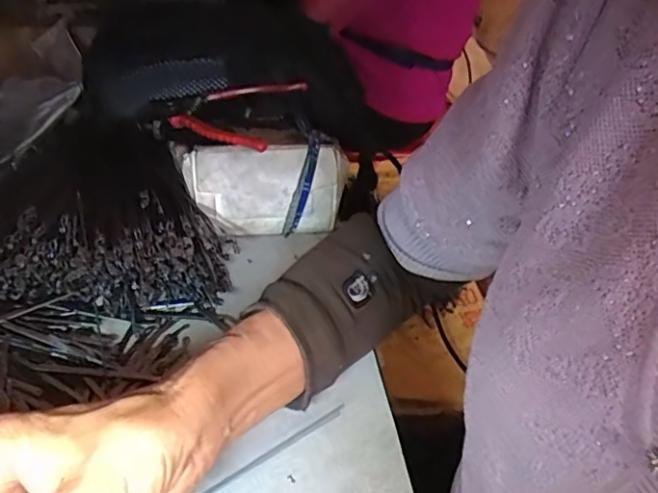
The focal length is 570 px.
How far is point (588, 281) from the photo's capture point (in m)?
0.20

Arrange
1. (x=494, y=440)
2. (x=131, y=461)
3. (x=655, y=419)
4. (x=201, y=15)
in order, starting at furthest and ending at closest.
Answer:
(x=201, y=15) → (x=494, y=440) → (x=131, y=461) → (x=655, y=419)

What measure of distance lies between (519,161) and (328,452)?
0.19 meters

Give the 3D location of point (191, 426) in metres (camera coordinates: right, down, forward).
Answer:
(-0.057, 0.074, 0.233)

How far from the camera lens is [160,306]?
0.40 meters

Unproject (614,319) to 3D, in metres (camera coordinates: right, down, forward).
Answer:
(0.094, 0.024, 0.195)

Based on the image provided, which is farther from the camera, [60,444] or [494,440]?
[494,440]

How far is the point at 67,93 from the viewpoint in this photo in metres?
0.45

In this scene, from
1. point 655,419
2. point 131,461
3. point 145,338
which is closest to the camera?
point 655,419

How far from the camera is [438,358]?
26.61 inches

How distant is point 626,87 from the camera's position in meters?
0.20

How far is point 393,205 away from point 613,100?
160 millimetres

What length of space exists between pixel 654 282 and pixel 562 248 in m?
0.04

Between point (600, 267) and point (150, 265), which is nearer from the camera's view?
point (600, 267)

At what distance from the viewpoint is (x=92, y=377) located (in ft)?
1.12

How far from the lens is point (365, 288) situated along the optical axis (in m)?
0.34

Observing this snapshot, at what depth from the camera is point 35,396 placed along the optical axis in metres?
0.32

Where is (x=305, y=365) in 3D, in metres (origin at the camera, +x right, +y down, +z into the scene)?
(-0.013, 0.064, 0.309)

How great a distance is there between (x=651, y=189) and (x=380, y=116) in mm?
774

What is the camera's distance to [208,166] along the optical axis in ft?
1.43

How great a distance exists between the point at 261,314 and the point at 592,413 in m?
0.16

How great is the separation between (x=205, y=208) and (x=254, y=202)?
4.0 centimetres

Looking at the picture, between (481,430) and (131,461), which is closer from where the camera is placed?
(131,461)
